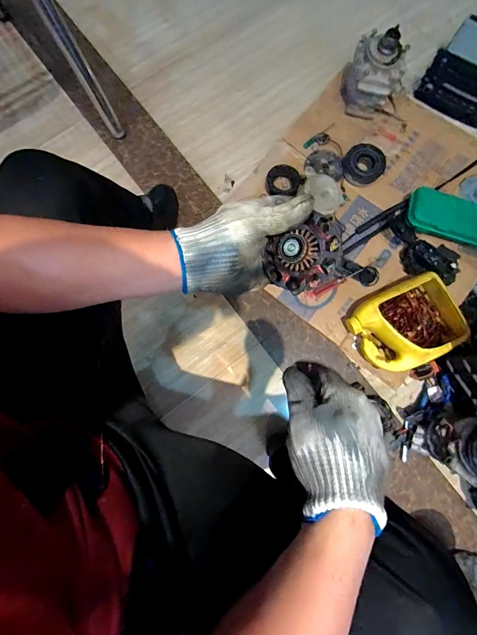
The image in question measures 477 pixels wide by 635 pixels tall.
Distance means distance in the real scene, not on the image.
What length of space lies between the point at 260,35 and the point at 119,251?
3.494ft

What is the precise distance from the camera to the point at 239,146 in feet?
2.991

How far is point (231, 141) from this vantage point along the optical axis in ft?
3.004

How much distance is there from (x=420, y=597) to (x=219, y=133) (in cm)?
102.1

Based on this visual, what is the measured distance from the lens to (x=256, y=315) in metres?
0.833

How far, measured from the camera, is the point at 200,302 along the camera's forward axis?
2.725ft

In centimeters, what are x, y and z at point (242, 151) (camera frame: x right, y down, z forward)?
(1.2, -46.5, 91.0)

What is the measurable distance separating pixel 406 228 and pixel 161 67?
836 millimetres

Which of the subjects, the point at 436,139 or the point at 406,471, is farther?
the point at 436,139

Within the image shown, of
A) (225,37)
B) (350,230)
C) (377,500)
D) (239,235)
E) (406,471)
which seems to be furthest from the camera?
(225,37)

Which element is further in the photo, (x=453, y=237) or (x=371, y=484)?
(x=453, y=237)

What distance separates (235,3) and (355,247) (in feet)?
2.828

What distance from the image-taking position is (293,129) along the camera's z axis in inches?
35.77

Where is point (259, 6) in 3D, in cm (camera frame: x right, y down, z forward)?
(6.6, -96.3, 100.7)

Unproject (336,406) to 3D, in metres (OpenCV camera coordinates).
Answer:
(0.080, 0.072, 0.263)

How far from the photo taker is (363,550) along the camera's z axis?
0.230m

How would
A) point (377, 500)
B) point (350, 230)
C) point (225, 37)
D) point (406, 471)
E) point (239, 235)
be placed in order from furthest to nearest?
1. point (225, 37)
2. point (350, 230)
3. point (406, 471)
4. point (239, 235)
5. point (377, 500)

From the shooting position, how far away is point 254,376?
31.91 inches

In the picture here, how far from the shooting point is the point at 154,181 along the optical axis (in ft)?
2.887

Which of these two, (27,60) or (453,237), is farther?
(27,60)

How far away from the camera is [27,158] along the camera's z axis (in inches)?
14.46

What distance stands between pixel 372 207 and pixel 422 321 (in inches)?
13.33

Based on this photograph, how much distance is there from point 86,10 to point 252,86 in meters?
0.616
